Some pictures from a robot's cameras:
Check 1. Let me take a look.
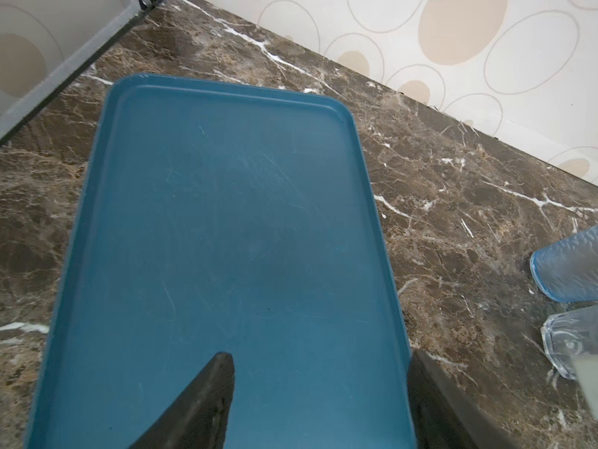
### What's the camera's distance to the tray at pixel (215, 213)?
approximately 255 millimeters

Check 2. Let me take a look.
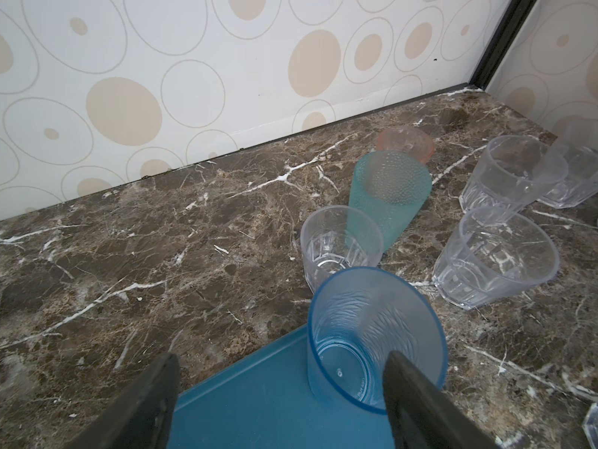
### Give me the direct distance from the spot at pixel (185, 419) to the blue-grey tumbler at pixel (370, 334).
approximately 200 millimeters

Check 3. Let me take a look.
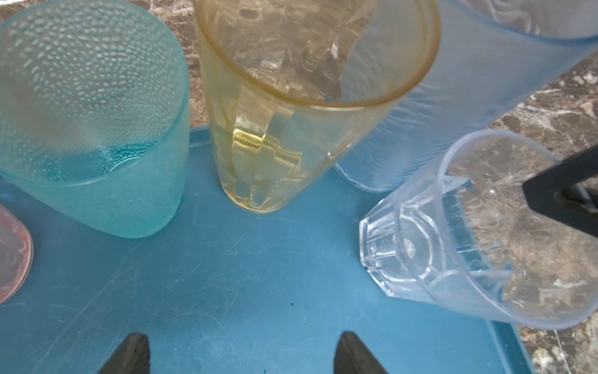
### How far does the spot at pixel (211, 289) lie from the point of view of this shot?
approximately 200 millimeters

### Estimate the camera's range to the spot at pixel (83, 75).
approximately 132 millimeters

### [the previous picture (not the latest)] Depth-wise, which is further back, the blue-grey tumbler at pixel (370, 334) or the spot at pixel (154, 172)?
the spot at pixel (154, 172)

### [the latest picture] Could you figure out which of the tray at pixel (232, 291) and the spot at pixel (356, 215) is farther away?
the spot at pixel (356, 215)

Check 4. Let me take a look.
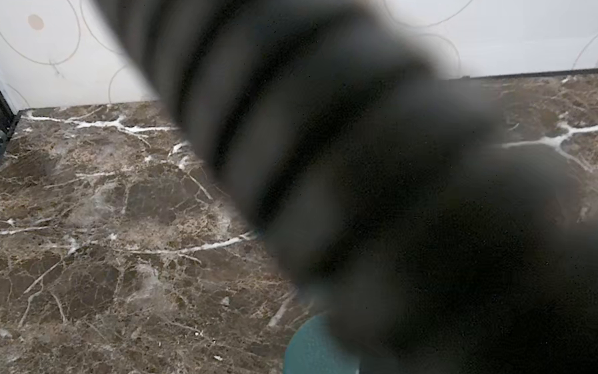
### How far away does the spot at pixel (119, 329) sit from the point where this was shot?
approximately 364 millimeters

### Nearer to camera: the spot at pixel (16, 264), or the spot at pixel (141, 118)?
the spot at pixel (16, 264)

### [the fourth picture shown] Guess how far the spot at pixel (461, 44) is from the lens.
approximately 593 millimeters

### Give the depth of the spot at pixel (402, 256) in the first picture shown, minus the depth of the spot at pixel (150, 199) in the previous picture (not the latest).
140 millimeters

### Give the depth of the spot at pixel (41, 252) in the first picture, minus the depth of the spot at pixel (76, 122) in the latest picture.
-322 millimeters

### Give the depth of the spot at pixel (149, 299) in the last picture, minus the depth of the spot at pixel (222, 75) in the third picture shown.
290 millimeters

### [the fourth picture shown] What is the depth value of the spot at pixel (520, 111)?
approximately 546 millimeters

